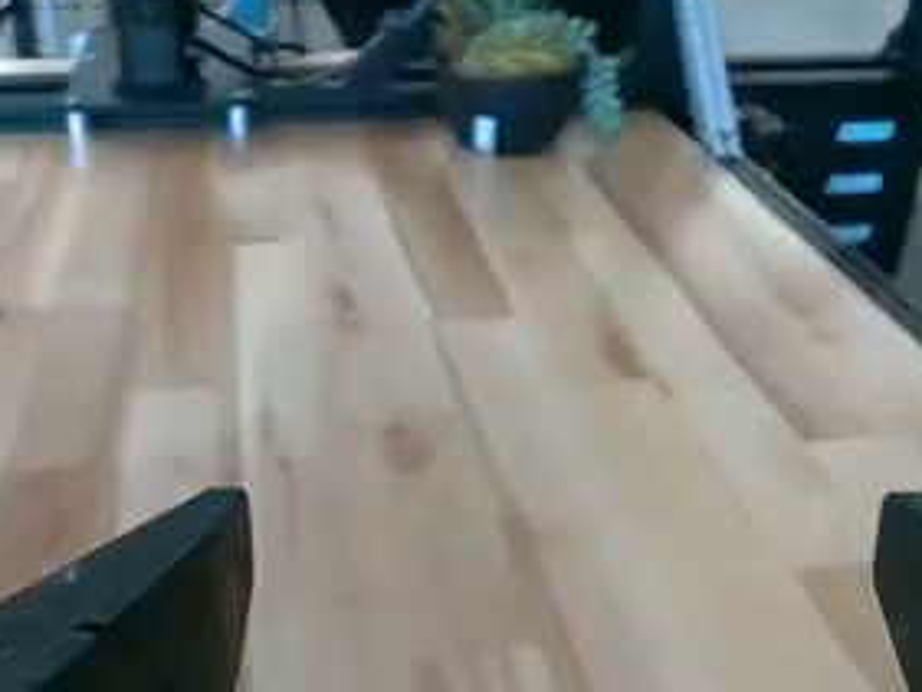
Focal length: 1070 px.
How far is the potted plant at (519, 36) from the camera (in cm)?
71.6
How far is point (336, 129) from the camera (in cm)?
75.4
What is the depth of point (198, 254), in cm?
56.9
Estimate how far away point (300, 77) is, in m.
0.779
